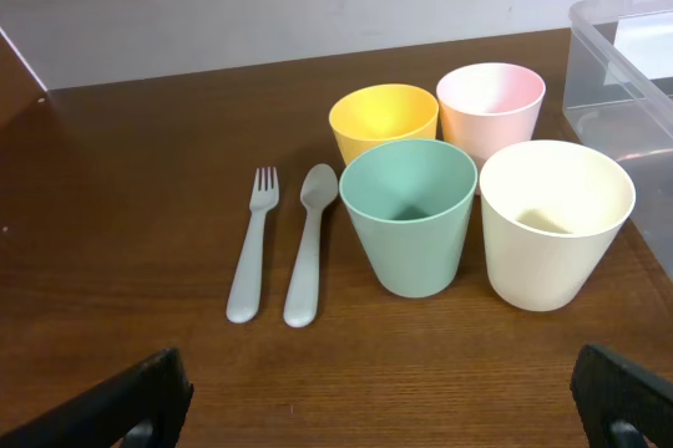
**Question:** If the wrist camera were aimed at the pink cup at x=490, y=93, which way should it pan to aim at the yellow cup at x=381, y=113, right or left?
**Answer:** Left.

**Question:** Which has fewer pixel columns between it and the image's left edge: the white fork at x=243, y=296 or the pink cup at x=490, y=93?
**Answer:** The white fork.

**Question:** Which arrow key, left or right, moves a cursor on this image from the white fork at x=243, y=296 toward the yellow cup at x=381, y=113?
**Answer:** Right.

